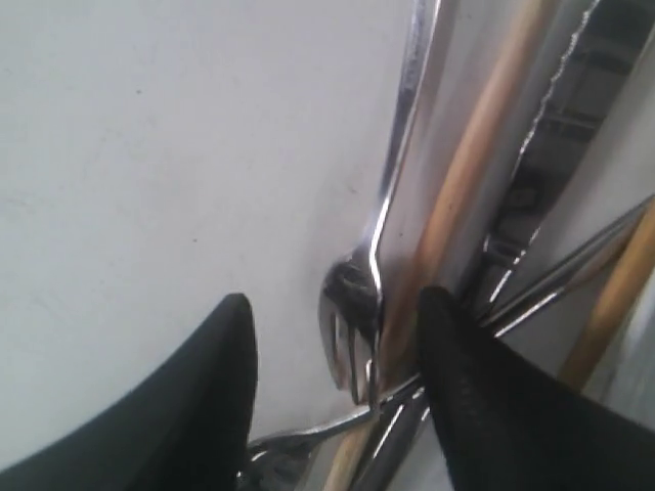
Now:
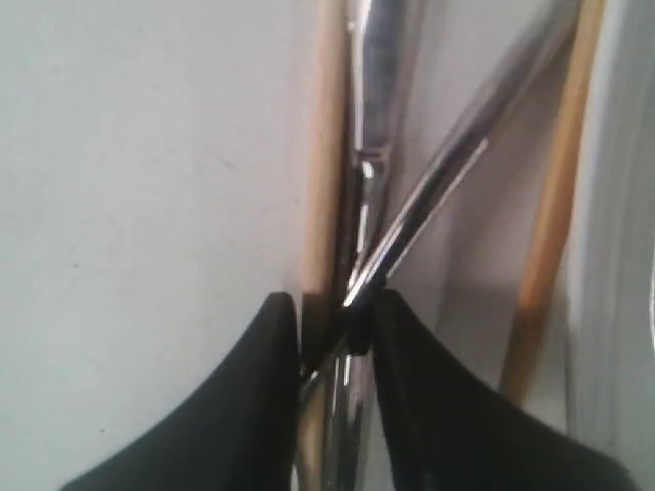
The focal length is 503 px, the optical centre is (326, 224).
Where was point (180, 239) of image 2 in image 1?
[291, 252]
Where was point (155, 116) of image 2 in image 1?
[304, 148]
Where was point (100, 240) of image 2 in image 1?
[224, 237]
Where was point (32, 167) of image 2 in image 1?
[187, 163]
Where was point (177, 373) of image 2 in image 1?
hidden
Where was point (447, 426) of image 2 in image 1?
on the gripper
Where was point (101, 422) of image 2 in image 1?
hidden
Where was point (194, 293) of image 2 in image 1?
[288, 299]
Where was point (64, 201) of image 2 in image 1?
[205, 197]
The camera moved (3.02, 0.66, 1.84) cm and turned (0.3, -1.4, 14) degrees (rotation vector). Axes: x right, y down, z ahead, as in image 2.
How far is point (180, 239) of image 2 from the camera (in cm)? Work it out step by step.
In image 1: (291, 252)
Lens distortion: small
Corrected for the turn = (291, 252) rotated by (-0.3, 1.4, -14) degrees = (311, 261)
Shift in x = 311 - 180 = 131 px
Pixels from centre = 311 - 326 = -15 px
Depth = (focal length * move right - pixels from centre * move ahead) / shift = (503 * 3.02 - (-15) * 1.84) / 131 = (1519.06 - (-27.6)) / 131 = 1546.66 / 131 = 11.8 cm
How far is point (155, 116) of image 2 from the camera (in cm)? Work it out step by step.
In image 1: (304, 148)
Lens distortion: small
Corrected for the turn = (304, 148) rotated by (-0.3, 1.4, -14) degrees = (299, 157)
Shift in x = 299 - 155 = 144 px
Pixels from centre = 299 - 326 = -27 px
Depth = (focal length * move right - pixels from centre * move ahead) / shift = (503 * 3.02 - (-27) * 1.84) / 144 = (1519.06 - (-49.68)) / 144 = 1568.74 / 144 = 10.9 cm
